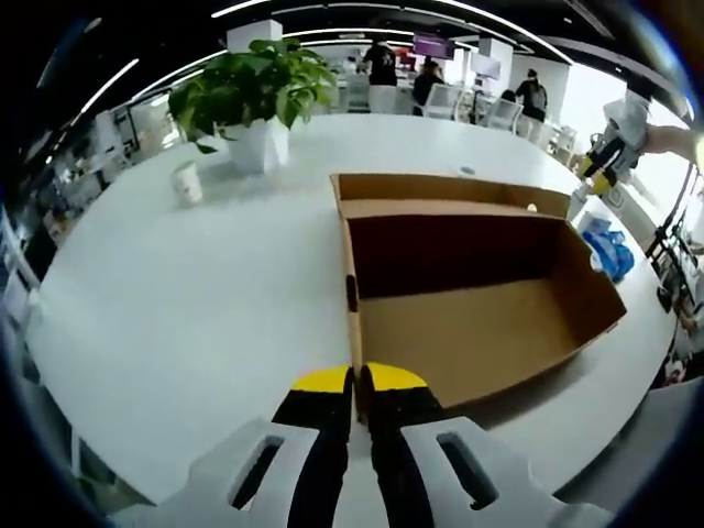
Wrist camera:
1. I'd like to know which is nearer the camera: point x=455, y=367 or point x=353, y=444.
That's point x=353, y=444.
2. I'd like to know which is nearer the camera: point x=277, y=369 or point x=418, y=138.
That's point x=277, y=369.
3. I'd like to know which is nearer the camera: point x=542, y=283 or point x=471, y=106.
That's point x=542, y=283.
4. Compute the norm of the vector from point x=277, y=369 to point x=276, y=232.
Around 19.7 cm.
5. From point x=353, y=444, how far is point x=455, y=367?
Estimated: 11.2 cm.
